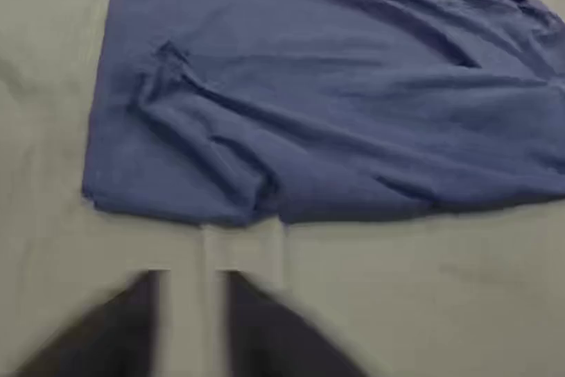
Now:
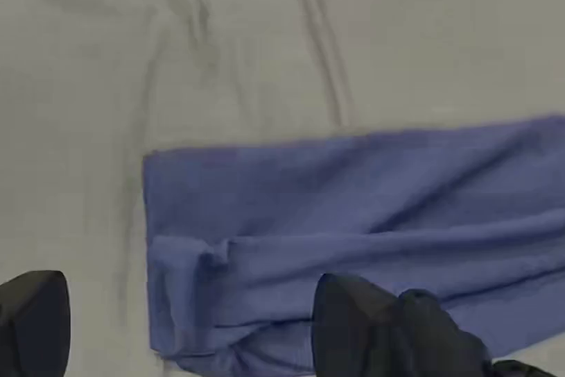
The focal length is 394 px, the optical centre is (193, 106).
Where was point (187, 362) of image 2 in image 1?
moved
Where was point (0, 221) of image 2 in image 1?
out of view
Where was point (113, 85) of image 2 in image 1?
[46, 110]
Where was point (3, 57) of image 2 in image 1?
out of view
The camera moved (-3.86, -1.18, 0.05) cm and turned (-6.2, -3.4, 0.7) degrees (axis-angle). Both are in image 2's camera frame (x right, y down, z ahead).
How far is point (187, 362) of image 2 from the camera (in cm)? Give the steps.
In image 1: it moved, so can't triangulate
Depth by eye ~ 19.9 cm
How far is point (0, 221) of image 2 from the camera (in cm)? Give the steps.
In image 1: out of view, so can't triangulate
Depth by eye ~ 25.5 cm
